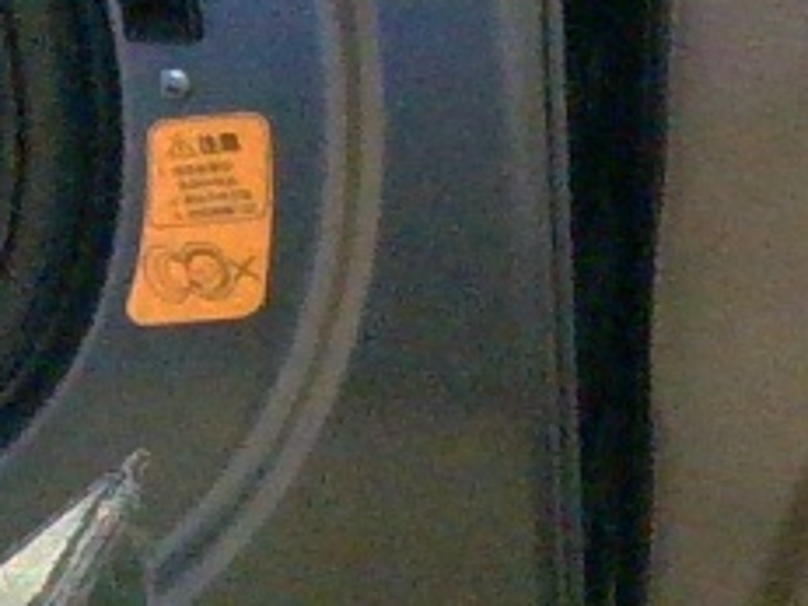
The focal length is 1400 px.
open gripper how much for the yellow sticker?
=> 33 millimeters
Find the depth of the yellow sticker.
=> 344 millimeters
